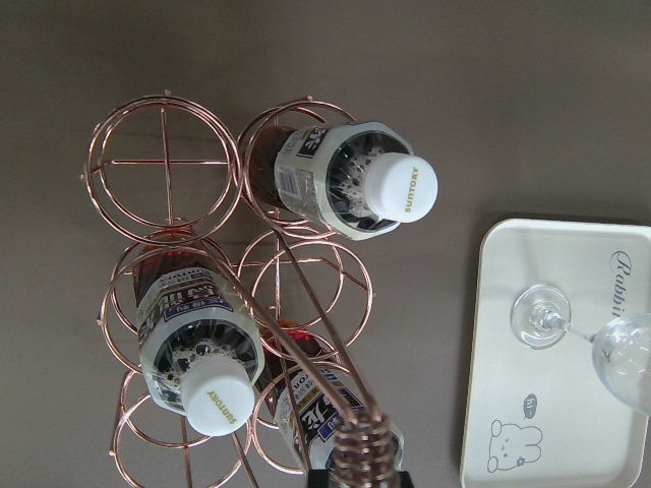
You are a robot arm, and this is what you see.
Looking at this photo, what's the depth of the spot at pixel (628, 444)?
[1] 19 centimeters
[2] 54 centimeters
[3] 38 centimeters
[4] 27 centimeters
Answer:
2
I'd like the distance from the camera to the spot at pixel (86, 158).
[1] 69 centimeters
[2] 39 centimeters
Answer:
2
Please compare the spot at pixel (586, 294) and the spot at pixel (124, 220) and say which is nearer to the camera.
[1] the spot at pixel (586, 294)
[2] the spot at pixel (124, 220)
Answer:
2
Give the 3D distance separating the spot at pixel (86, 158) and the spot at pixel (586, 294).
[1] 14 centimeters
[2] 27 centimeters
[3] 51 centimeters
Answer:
3
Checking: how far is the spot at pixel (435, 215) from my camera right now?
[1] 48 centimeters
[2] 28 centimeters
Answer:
1
